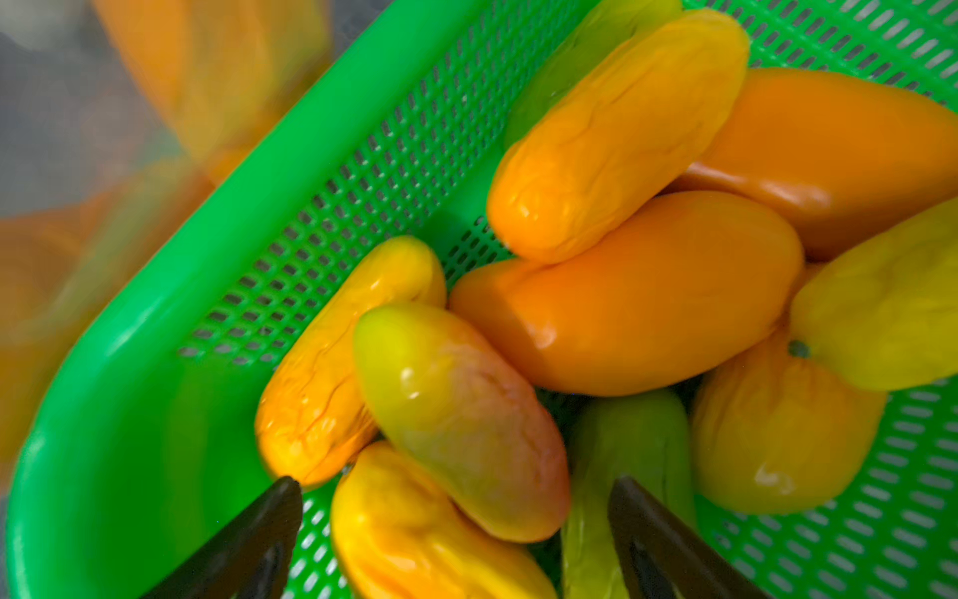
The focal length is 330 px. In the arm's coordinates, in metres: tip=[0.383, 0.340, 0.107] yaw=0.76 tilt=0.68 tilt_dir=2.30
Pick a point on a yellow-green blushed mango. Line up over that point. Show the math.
Yellow-green blushed mango: at (455, 415)
Going straight down, the gripper lands at: (462, 477)
Offset right in the picture ≈ -0.003 m
Offset up in the picture ≈ 0.019 m
Picture right, in the arm's axes = (cos(yaw), sin(yaw)) = (cos(0.76), sin(0.76)) = (0.725, 0.689)
Picture up, in the arm's axes = (-sin(yaw), cos(yaw)) = (-0.689, 0.725)
Move = offset right · picture right + offset up · picture up = -0.003 · (0.725, 0.689) + 0.019 · (-0.689, 0.725) = (-0.015, 0.012) m
New position = tip + move = (0.383, 0.340) + (-0.015, 0.012) = (0.368, 0.352) m
Distance to move = √((-0.015)² + 0.012²) = 0.019 m
Lined up to begin with (within 0.02 m)? 0.019 < 0.02, so yes
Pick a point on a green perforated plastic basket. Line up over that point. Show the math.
Green perforated plastic basket: at (130, 363)
Going straight down, the gripper lands at: (462, 477)
Offset right in the picture ≈ -0.098 m
Offset up in the picture ≈ 0.033 m
Picture right, in the arm's axes = (cos(yaw), sin(yaw)) = (cos(0.76), sin(0.76)) = (0.725, 0.689)
Picture up, in the arm's axes = (-sin(yaw), cos(yaw)) = (-0.689, 0.725)
Move = offset right · picture right + offset up · picture up = -0.098 · (0.725, 0.689) + 0.033 · (-0.689, 0.725) = (-0.094, -0.044) m
New position = tip + move = (0.383, 0.340) + (-0.094, -0.044) = (0.289, 0.296) m
Distance to move = √((-0.094)² + (-0.044)²) = 0.104 m
Lined up to begin with (within 0.02 m)? 0.104 ≥ 0.02, so no
